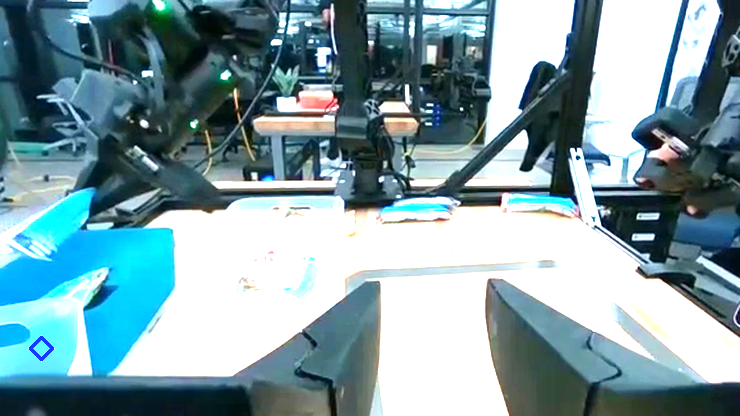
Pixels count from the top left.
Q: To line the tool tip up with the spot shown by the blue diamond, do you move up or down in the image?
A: Down.
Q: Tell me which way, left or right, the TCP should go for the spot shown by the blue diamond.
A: Left.
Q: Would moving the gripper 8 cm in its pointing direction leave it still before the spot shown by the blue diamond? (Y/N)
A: Y.
